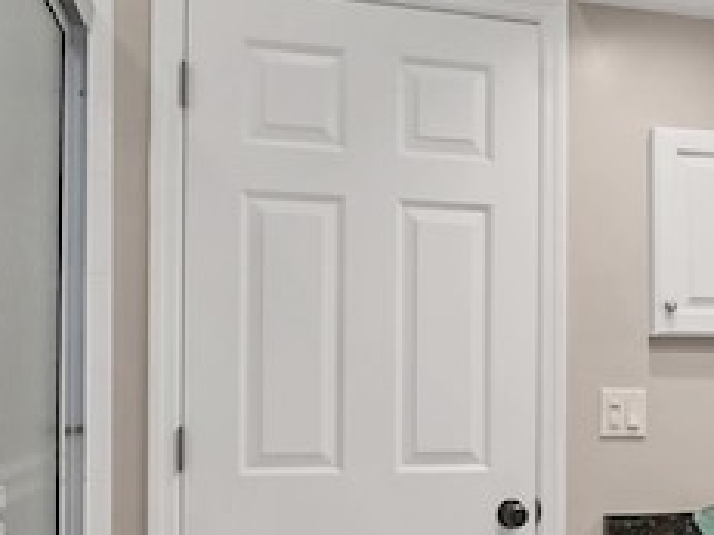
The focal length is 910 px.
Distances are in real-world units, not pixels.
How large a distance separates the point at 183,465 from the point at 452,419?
59 centimetres

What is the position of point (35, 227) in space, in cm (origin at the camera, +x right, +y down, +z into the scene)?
(-56, -6, 177)

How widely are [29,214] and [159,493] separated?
63 centimetres

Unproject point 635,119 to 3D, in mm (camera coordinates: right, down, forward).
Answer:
(687, -359, 2202)

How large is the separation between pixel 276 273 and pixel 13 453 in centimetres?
69

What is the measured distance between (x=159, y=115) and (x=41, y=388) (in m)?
0.64

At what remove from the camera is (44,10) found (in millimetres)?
1843

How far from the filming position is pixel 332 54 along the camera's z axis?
2131 mm

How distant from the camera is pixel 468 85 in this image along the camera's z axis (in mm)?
2165

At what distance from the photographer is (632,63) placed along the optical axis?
222cm

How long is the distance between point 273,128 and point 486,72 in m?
0.51

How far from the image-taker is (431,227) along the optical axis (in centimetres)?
210

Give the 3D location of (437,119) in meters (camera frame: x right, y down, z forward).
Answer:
(0.20, -0.33, 2.14)

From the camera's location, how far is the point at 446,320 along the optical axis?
208 centimetres

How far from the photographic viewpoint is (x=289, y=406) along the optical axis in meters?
2.02

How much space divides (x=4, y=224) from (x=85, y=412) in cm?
57

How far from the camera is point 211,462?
1993 millimetres

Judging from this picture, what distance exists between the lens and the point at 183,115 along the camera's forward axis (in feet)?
6.82
